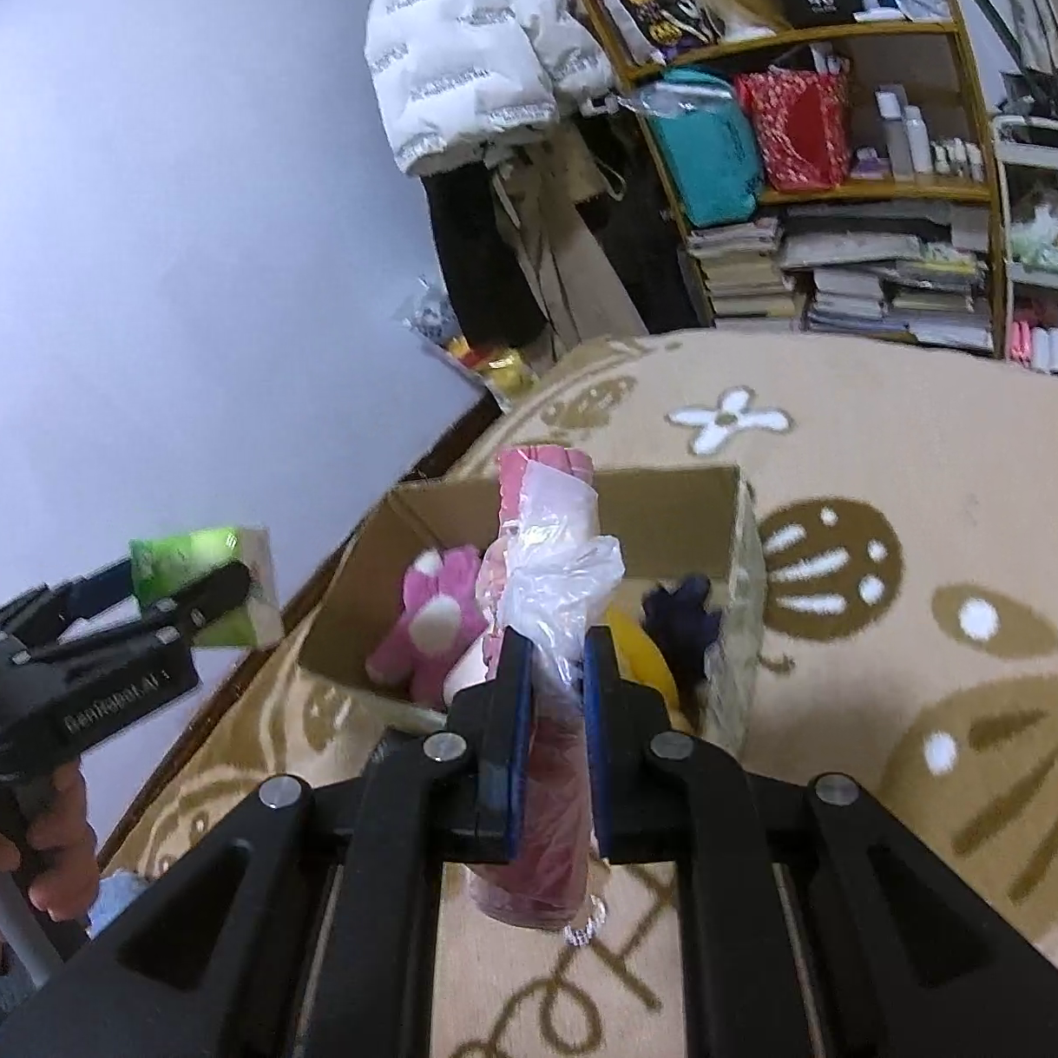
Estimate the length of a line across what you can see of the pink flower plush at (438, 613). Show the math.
True span ≈ 10.5 cm
Opposite edges: (408, 682), (469, 546)
Span in the image = √((469 − 408)² + (682 − 546)²) = 149 px
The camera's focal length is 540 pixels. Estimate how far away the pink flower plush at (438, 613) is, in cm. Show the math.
Distance from the camera = focal length × true span ÷ span in the image = 540 × 10.5 ÷ 149 = 38.1 cm
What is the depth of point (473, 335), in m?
1.171
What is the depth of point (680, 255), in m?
1.084
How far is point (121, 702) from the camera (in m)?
0.107
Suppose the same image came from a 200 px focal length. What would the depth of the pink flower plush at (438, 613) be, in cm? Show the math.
Distance from the camera = focal length × true span ÷ span in the image = 200 × 10.5 ÷ 149 = 14.1 cm
